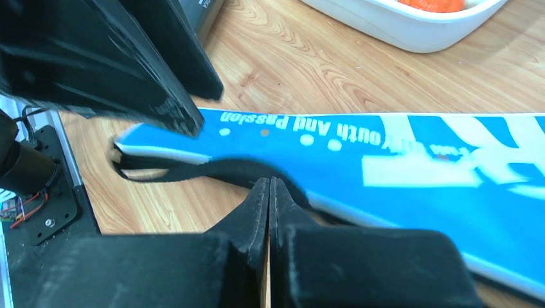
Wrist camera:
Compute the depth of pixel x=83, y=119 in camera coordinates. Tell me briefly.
Pixel x=83, y=119 has a depth from the camera of 18.0 in.
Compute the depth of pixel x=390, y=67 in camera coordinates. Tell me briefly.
Pixel x=390, y=67 has a depth from the camera of 14.7 in.
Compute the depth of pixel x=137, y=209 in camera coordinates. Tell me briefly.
Pixel x=137, y=209 has a depth from the camera of 14.1 in.
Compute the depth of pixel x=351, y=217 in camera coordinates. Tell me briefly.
Pixel x=351, y=217 has a depth from the camera of 8.2 in.
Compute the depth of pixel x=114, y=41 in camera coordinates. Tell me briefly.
Pixel x=114, y=41 has a depth from the camera of 4.3 in.
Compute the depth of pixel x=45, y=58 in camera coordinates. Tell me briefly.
Pixel x=45, y=58 has a depth from the camera of 4.4 in.
